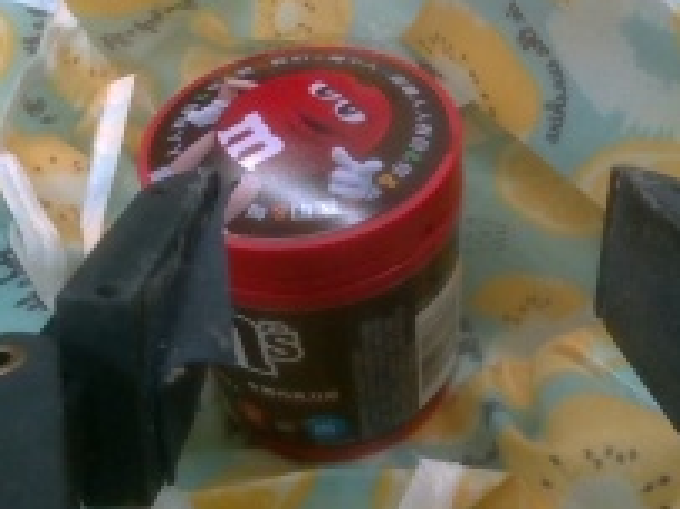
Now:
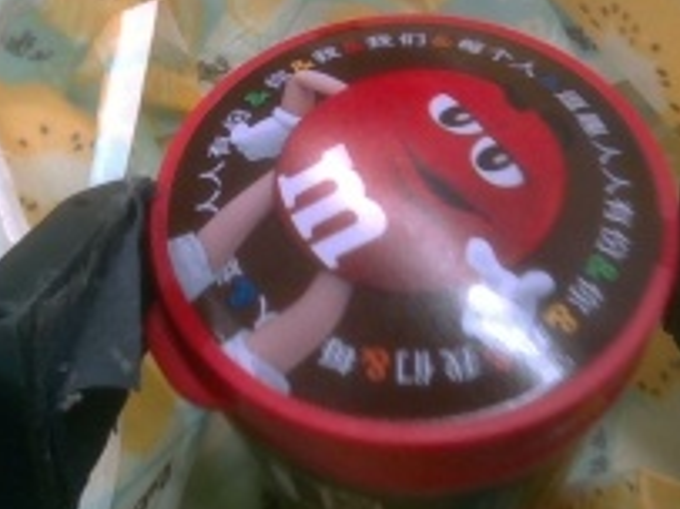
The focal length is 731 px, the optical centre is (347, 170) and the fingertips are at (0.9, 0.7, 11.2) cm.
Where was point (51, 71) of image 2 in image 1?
[56, 128]
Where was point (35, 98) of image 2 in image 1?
[45, 143]
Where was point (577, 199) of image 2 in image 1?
[398, 125]
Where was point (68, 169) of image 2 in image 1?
[72, 182]
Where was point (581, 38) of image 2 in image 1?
[422, 63]
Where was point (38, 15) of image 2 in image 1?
[49, 85]
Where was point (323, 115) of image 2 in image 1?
[244, 99]
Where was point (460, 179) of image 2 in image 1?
[328, 121]
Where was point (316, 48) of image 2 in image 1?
[239, 68]
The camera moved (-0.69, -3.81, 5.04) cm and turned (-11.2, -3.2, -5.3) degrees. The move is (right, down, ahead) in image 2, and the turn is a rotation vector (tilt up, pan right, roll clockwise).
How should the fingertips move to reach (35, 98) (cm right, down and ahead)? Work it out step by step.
Match in image 1: (45, 143)
Lens distortion: small
Without the rotation = (45, 143) rotated by (11.2, 3.2, 5.3) degrees = (94, -27)
Disparity in y = -27 − 98 = -125 px
Pixels from centre = -27 − 170 = -197 px
Depth = (focal length × move down − pixels from centre × move ahead) / disparity = (731 × (-3.81) − (-197) × 5.04) / (-125) = (-2785.11 − (-992.88)) / (-125) = -1792.23 / (-125) = 14.3 cm
Right of the camera = (x − centre x) × depth / focal length = (35 − 347) × 14.3 / 731 = -6.1 cm
Down from the camera = (y − centre y) × depth / focal length = (98 − 170) × 14.3 / 731 = -1.4 cm
From the fingertips = (right, down, depth) − fingertips = (-6.1, -1.4, 14.3) − (0.9, 0.7, 11.2) = (-7.0, -2.1, 3.1) cm
Between the fingers? no
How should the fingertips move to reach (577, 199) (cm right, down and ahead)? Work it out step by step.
Match in image 1: (398, 125)
Lens distortion: small
Without the rotation = (398, 125) rotated by (11.2, 3.2, 5.3) degrees = (452, -15)
Disparity in y = -15 − 199 = -214 px
Pixels from centre = -15 − 170 = -185 px
Depth = (focal length × move down − pixels from centre × move ahead) / disparity = (731 × (-3.81) − (-185) × 5.04) / (-214) = (-2785.11 − (-932.4)) / (-214) = -1852.71 / (-214) = 8.7 cm
Right of the camera = (x − centre x) × depth / focal length = (577 − 347) × 8.7 / 731 = 2.7 cm
Down from the camera = (y − centre y) × depth / focal length = (199 − 170) × 8.7 / 731 = 0.3 cm
From the fingertips = (right, down, depth) − fingertips = (2.7, 0.3, 8.7) − (0.9, 0.7, 11.2) = (1.8, -0.4, -2.5) cm
Between the fingers? maybe
